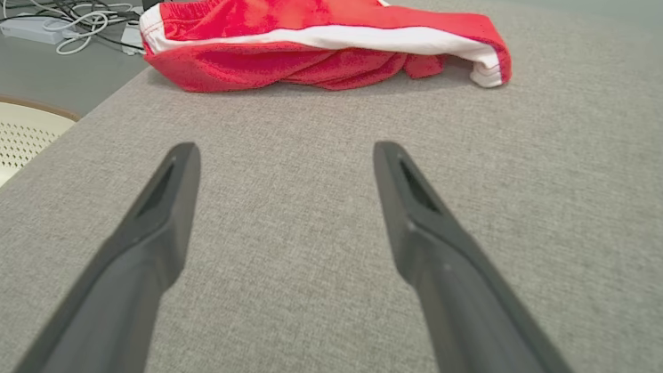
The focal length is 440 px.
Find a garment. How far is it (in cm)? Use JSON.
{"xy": [303, 28], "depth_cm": 29.2}
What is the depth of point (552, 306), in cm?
17.2
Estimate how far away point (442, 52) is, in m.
0.274
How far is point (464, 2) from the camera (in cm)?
43.9
